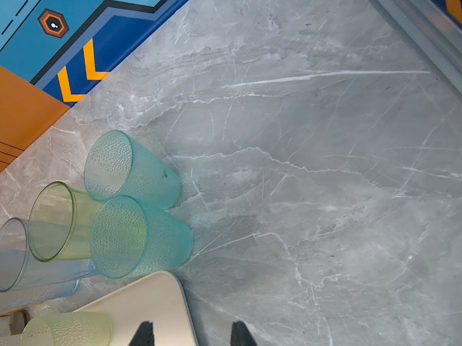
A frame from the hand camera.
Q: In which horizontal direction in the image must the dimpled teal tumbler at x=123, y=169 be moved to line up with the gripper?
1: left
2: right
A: 2
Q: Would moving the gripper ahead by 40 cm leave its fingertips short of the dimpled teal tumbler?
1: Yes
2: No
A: 2
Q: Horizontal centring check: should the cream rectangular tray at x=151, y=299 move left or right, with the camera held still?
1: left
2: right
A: 2
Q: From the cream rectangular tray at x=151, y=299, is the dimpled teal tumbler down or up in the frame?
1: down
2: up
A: 2
